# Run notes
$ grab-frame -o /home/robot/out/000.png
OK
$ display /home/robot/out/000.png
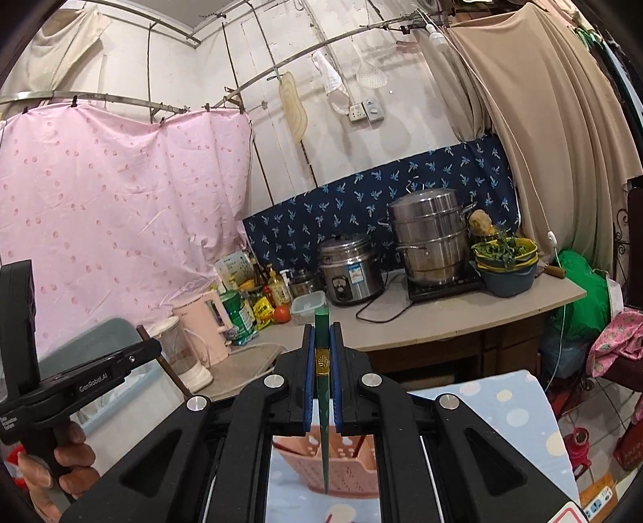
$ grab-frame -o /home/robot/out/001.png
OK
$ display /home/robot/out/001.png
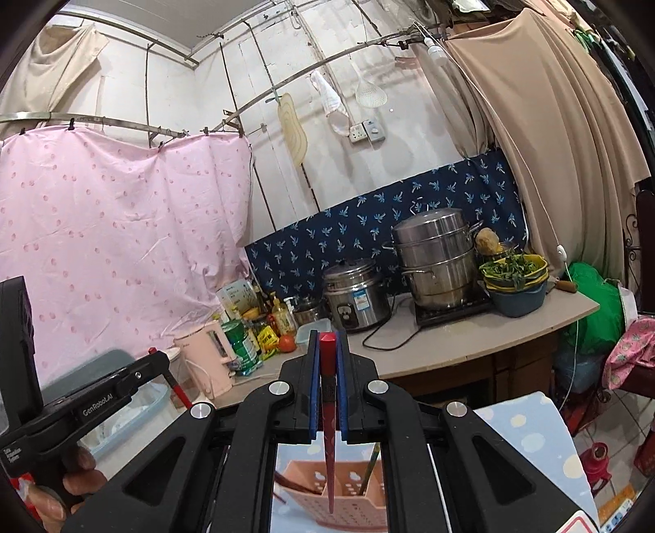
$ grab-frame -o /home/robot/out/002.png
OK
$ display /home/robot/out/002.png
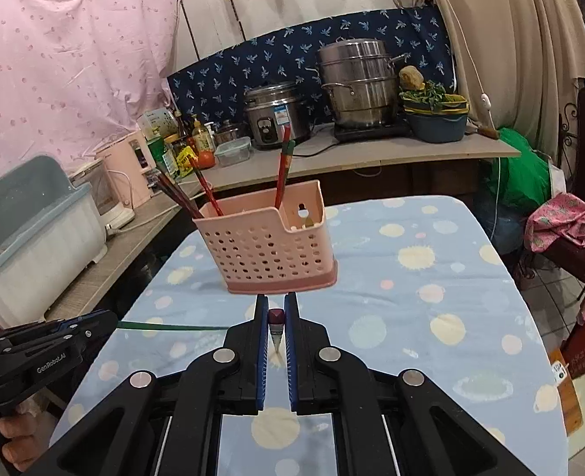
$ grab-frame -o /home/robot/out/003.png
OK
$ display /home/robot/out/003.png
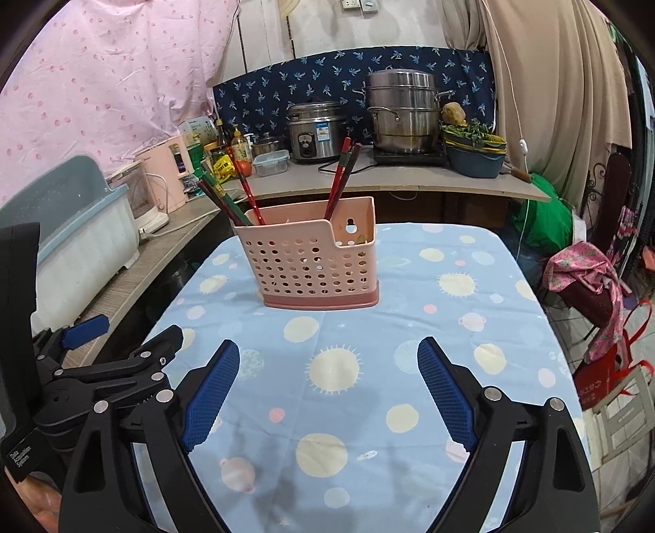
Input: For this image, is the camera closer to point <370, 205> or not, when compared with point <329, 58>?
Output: yes
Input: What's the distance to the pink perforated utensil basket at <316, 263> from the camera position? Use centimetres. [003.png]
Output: about 33.2 centimeters
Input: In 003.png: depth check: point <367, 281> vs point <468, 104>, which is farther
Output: point <468, 104>
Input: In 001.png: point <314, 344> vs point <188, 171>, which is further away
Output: point <188, 171>
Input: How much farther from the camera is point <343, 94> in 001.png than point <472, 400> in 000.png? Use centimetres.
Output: 74.4 centimeters
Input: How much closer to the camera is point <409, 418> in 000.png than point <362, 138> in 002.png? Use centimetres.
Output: 83.6 centimeters
